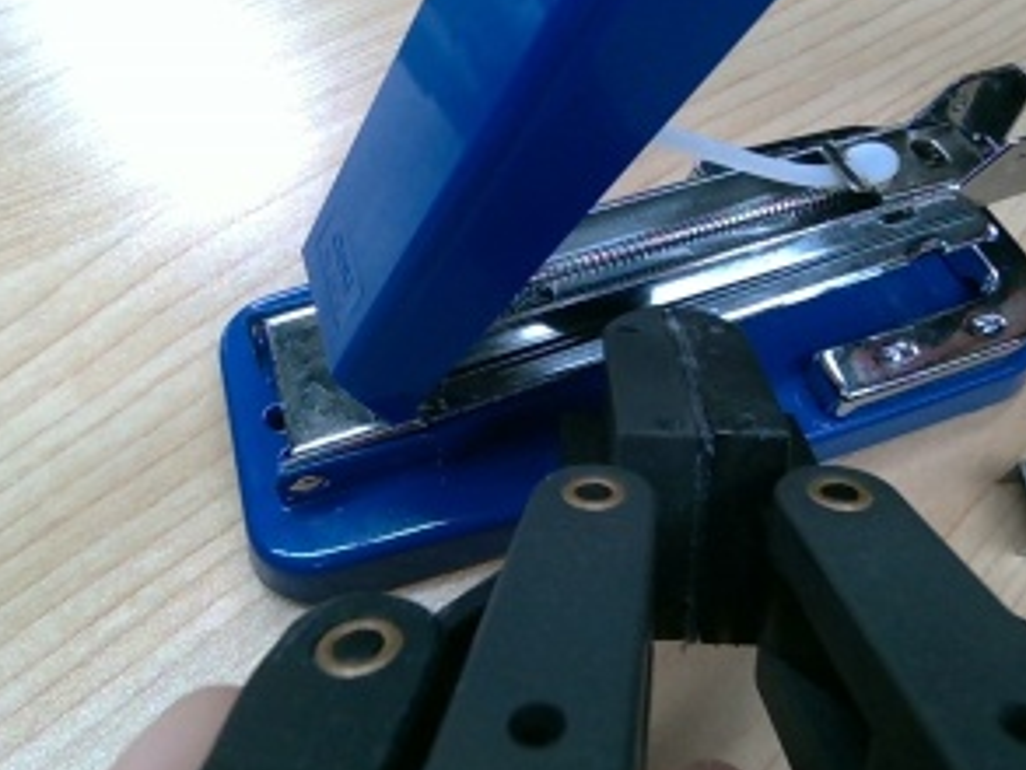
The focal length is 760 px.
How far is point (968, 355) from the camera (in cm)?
11.9
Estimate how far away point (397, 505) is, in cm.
10.2
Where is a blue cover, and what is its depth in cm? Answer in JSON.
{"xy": [569, 36], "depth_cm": 6.2}
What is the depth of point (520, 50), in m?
0.064
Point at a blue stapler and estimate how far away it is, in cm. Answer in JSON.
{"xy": [407, 369], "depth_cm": 9.0}
